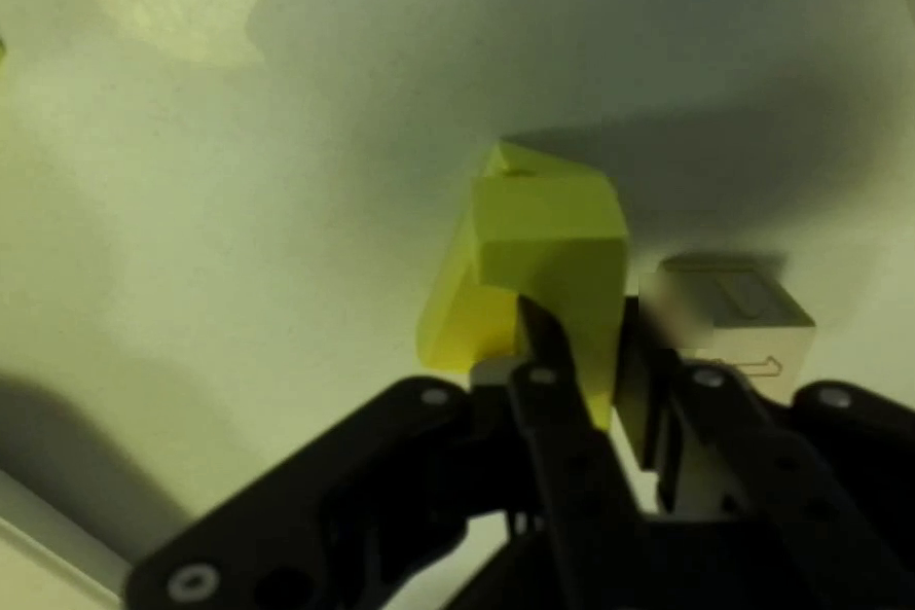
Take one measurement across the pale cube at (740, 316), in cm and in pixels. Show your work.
True size ≈ 4.2 cm
Opposite edges: (652, 273), (808, 350)
Apparent size = √((808 − 652)² + (350 − 273)²) = 174 px
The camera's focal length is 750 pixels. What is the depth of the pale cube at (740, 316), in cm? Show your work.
Distance = focal length × true size / apparent size = 750 × 4.2 / 174 = 18.1 cm
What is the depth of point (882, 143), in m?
0.190
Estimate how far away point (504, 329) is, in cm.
17.2
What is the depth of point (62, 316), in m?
0.192
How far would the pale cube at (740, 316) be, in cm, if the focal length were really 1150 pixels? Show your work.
Distance = focal length × true size / apparent size = 1150 × 4.2 / 174 = 27.8 cm
